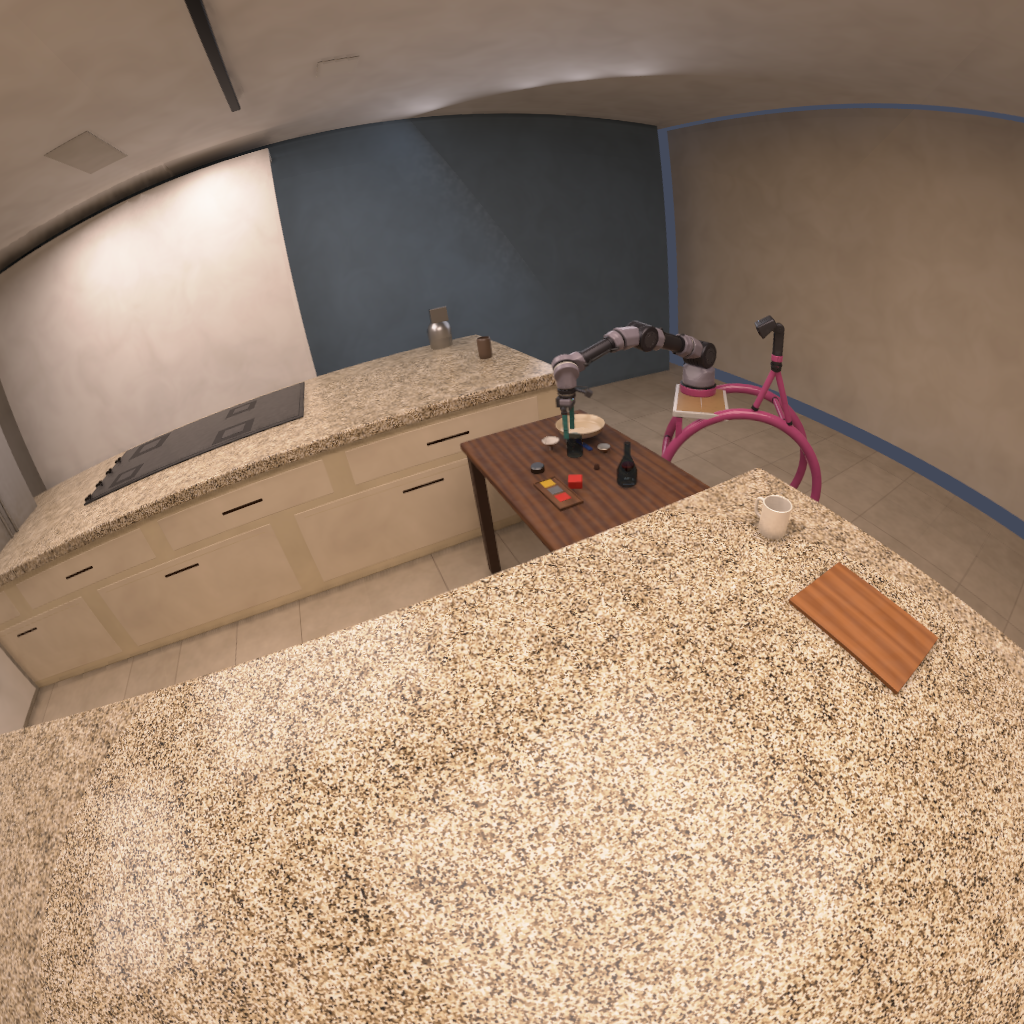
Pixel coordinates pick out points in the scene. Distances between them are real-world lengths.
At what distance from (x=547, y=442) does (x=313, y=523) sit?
138.8 centimetres

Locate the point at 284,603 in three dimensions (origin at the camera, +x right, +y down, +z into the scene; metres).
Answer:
(-1.418, 0.570, 2.581)

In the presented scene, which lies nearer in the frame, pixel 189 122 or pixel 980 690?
pixel 980 690

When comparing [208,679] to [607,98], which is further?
[607,98]

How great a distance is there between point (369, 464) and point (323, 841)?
202.6 cm

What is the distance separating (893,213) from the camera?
7.820 ft

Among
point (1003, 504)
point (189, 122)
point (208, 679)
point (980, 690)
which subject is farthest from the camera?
point (1003, 504)

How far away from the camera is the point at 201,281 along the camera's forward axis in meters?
2.693

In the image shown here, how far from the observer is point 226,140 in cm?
213.9

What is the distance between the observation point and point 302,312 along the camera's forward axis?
348.1cm

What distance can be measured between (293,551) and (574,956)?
246.4 centimetres

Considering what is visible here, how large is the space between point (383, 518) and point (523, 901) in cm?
228.2

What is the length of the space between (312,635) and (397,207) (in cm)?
352.9

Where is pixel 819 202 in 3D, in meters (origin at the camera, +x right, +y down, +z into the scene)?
(2.983, -3.003, 3.020)

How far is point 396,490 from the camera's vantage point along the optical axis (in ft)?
8.379

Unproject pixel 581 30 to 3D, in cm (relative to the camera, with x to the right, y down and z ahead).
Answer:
(39.4, -273.3, 154.5)

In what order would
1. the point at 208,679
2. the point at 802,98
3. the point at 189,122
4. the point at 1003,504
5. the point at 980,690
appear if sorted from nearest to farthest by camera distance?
the point at 980,690 → the point at 208,679 → the point at 189,122 → the point at 802,98 → the point at 1003,504

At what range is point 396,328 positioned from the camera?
391.5 cm

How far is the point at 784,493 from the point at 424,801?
53.40 inches

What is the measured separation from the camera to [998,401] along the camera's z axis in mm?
2142

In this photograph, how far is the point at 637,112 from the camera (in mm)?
3232

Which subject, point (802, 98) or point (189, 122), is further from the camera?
point (802, 98)

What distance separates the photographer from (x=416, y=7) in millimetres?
1162
